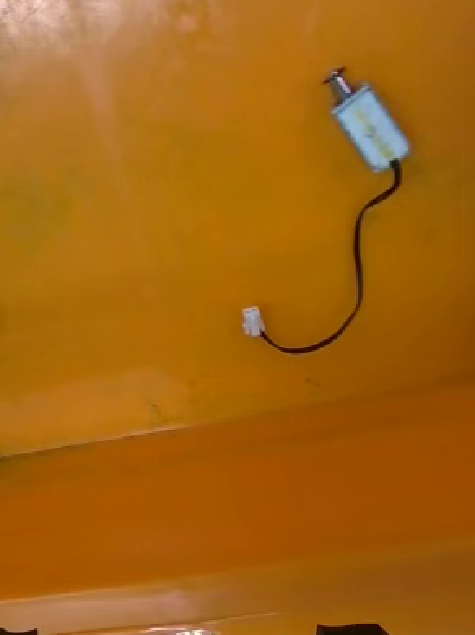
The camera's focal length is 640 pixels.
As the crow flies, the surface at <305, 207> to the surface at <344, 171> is 1.4 centimetres.
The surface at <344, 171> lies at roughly 18.3 centimetres from the camera.
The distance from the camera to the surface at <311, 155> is 18.1 centimetres.
